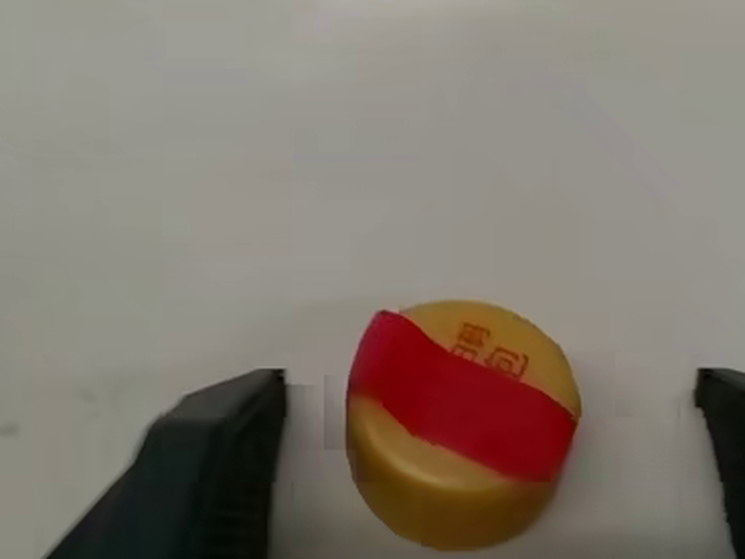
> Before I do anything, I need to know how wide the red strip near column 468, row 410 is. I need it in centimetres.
roughly 1.0 centimetres
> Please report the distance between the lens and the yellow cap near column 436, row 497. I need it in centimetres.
Around 8.7 centimetres.
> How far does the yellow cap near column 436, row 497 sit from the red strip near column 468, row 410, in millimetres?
Somewhere around 10 millimetres.
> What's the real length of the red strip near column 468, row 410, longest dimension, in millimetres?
It's about 27 millimetres long.
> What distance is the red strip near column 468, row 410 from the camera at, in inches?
Maybe 3.5 inches.
